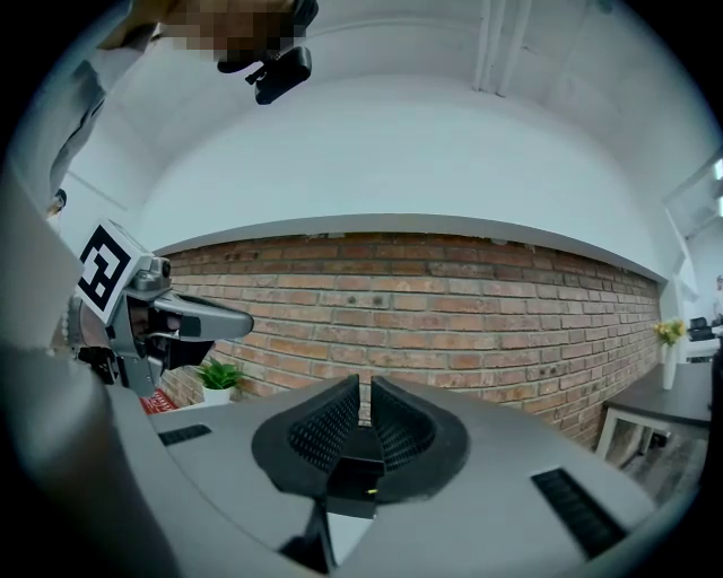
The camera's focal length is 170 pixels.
**What's the z-distance of the surface at x=394, y=185 from the camera (millimeters)?**
485mm

**What's the z-distance of the surface at x=512, y=299 from the camera (millimeters)?**
482mm

**What's the z-distance of the surface at x=379, y=235 from the camera (millimeters)?**
610mm

**What's the z-distance of the surface at x=506, y=286 from the camera (millimeters)?**
496mm

**What's the z-distance of the surface at x=341, y=320 from the camera (millimeters)?**
555mm

**What's the z-distance of the surface at x=467, y=273 from the camera (millimeters)?**
529mm

**i need the depth for the surface at x=254, y=304
I need it in millimeters.**
626mm

